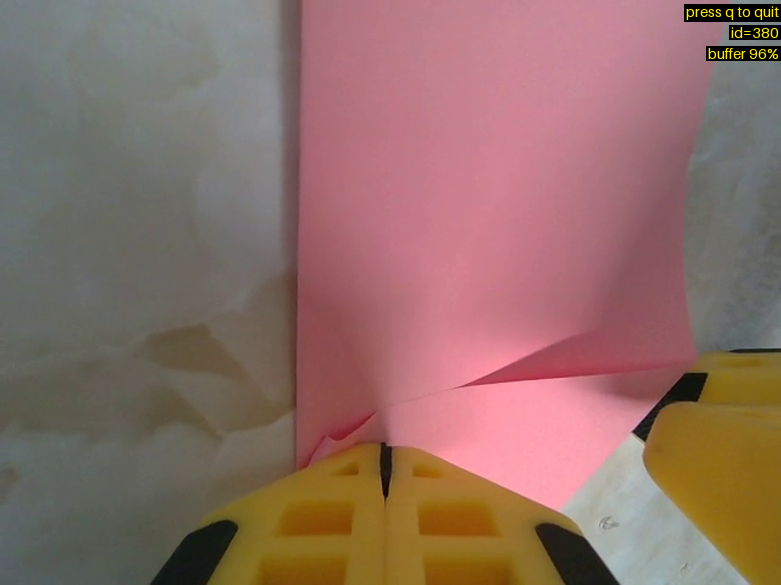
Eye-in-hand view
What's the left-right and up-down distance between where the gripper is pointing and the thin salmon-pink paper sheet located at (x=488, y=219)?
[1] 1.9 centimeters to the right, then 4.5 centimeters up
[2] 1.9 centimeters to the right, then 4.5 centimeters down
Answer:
1
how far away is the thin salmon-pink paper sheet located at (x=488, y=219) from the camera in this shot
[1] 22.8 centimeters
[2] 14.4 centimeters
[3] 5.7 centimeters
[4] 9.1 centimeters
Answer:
4
